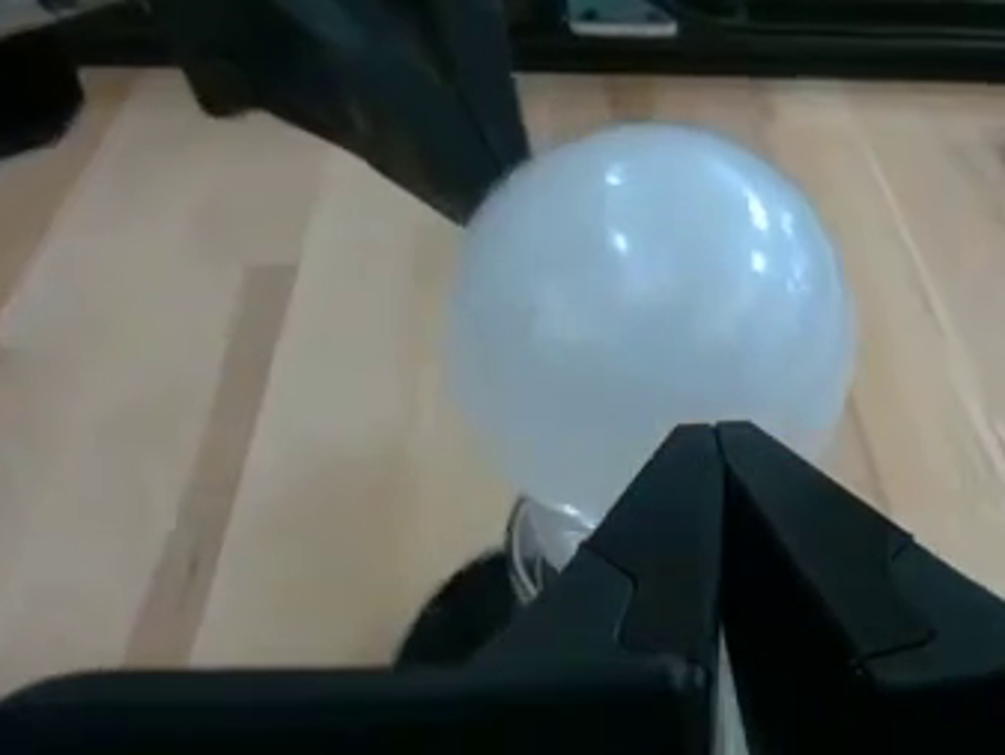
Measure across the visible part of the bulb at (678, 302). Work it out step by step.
Real span ~ 5.3 cm
Edges: (450, 373), (834, 254)
Span in the image = sqrt((834 - 450)**2 + (373 - 254)**2) = 402 px
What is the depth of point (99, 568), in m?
0.246
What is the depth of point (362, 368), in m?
0.307
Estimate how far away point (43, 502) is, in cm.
26.0
